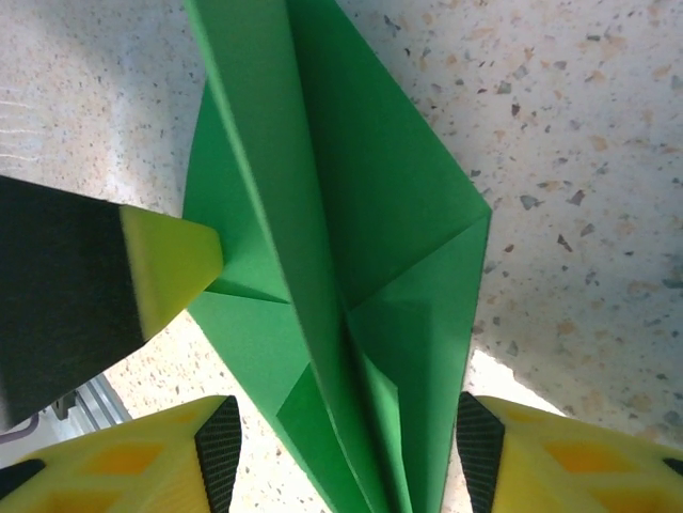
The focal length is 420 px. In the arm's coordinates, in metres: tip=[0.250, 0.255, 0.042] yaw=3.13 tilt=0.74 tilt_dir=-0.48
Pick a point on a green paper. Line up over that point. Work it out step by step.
Green paper: pixel (349, 219)
Going straight down, the gripper lands at: (422, 369)
Error right in the image ≈ -0.021 m
Error up in the image ≈ 0.042 m
Image right, in the arm's axes = (cos(yaw), sin(yaw)) = (cos(3.13), sin(3.13)) = (-1.000, 0.012)
Image up, in the arm's axes = (-sin(yaw), cos(yaw)) = (-0.012, -1.000)
Move = error right * image right + error up * image up = -0.021 * (-1.000, 0.012) + 0.042 * (-0.012, -1.000) = (0.020, -0.042) m
New position = tip + move = (0.250, 0.255) + (0.020, -0.042) = (0.270, 0.213) m
Distance to move = sqrt(0.020^2 + (-0.042)^2) = 0.047 m
Already lined up (within 0.02 m)? 0.047 >= 0.02, so no
